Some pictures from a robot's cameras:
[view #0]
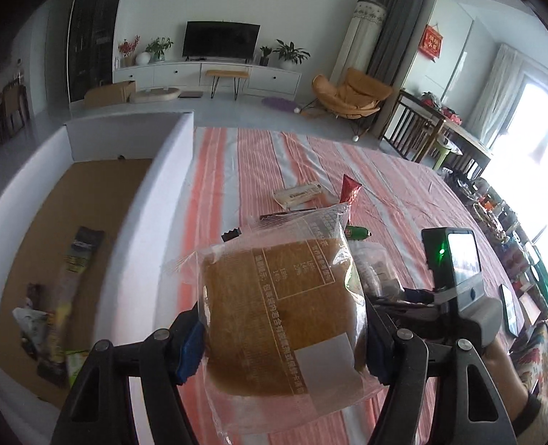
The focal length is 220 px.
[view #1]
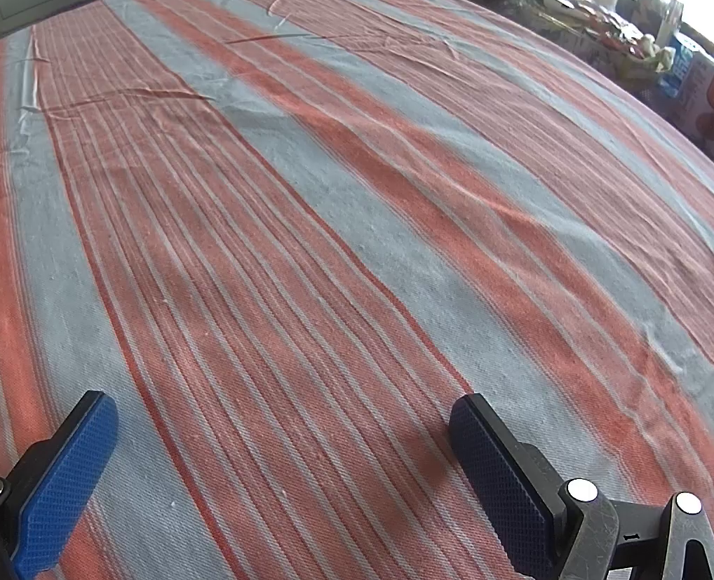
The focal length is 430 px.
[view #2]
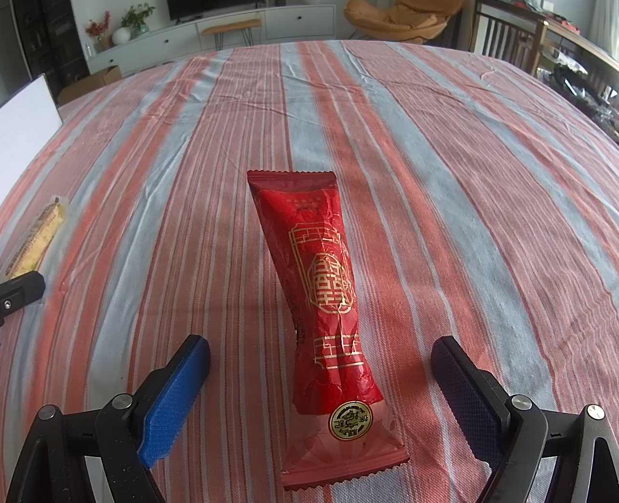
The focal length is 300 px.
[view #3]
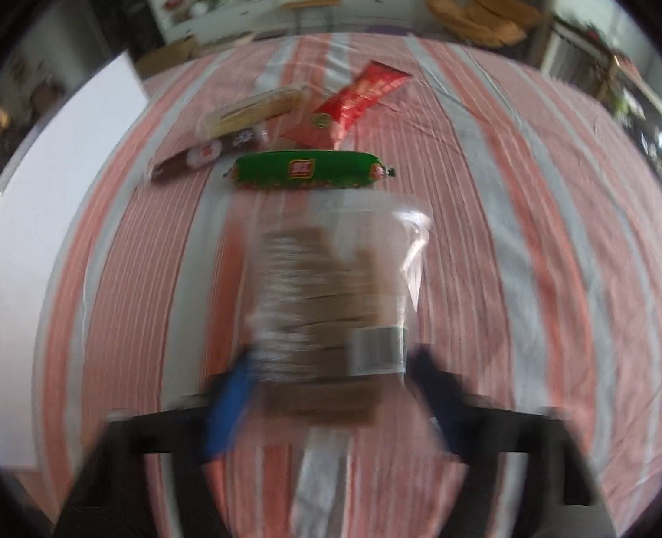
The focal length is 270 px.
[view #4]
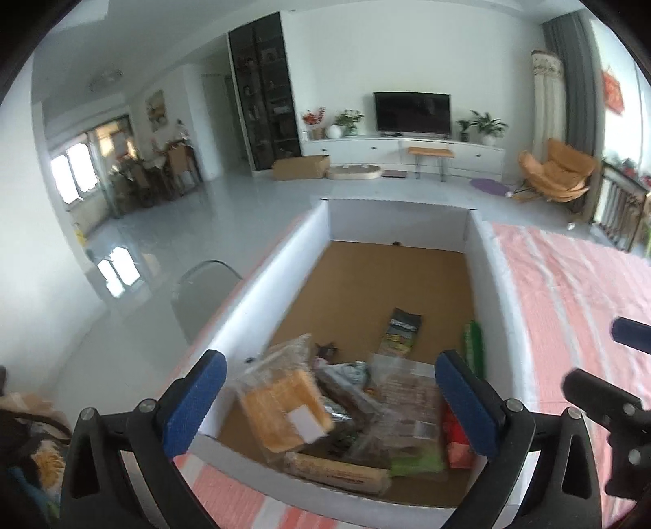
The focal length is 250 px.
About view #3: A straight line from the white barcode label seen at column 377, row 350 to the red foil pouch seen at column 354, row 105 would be 15.7 cm long.
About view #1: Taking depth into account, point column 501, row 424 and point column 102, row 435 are 10.1 cm apart.
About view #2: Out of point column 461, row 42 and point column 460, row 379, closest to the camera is point column 460, row 379.
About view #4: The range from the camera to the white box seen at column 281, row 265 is 35.2 cm.
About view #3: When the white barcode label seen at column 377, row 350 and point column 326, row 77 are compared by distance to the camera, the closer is the white barcode label seen at column 377, row 350.
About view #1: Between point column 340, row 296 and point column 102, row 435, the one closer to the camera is point column 102, row 435.
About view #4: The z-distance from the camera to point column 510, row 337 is 18.7 cm.
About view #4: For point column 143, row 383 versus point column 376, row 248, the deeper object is point column 143, row 383.
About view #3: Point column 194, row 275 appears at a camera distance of 14.0 cm.
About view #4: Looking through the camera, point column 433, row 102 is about 205.3 cm away.
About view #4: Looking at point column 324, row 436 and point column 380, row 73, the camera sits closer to point column 324, row 436.
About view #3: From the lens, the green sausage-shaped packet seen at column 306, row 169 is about 13.8 cm away.
